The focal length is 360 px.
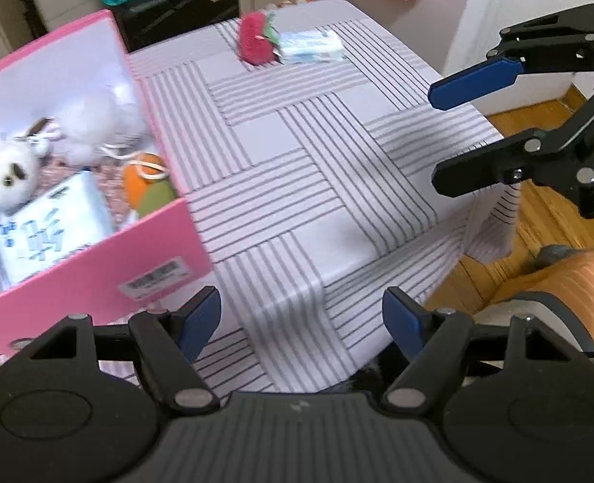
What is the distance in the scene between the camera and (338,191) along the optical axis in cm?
32.7

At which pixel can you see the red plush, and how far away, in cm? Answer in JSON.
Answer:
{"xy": [255, 39], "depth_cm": 37.4}

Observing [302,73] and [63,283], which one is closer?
[63,283]

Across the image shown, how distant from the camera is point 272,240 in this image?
0.303 m

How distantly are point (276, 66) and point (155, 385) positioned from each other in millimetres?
415

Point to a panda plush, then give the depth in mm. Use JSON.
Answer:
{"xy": [4, 173], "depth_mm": 245}

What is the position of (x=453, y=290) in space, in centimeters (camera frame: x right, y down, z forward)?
(44.7, 14.6, 96.5)

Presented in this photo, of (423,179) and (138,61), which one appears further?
(138,61)

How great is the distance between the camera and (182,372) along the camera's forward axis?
73 millimetres

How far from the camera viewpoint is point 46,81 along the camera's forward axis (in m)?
0.312

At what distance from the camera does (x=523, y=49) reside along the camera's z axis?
14.6 cm

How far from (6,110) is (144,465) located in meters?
0.452

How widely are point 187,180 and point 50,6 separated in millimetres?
924

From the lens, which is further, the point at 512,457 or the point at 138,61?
the point at 138,61

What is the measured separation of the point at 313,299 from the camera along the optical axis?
0.957 feet

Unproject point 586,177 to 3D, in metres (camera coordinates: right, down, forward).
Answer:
(0.093, -0.018, 0.088)

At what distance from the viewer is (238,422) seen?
0.179 ft

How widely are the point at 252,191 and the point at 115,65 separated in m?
0.235

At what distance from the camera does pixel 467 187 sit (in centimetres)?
14.3
